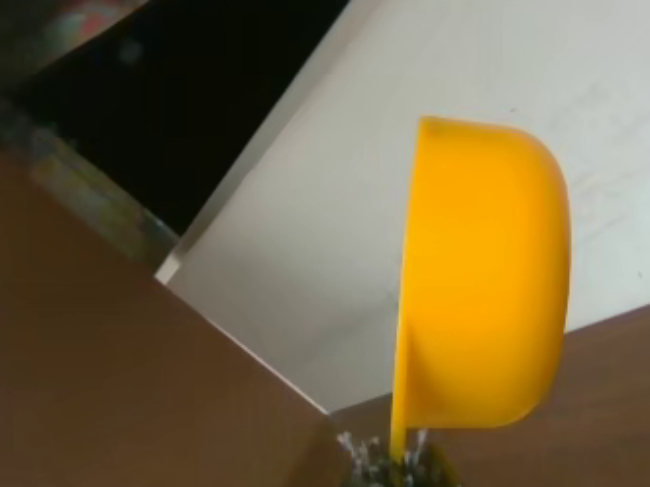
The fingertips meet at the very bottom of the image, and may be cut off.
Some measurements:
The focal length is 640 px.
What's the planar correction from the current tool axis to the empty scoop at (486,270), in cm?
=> The gripper should go 1.2 centimetres right and 2.4 centimetres up.
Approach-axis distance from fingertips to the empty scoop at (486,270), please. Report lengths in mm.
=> 19 millimetres or so.
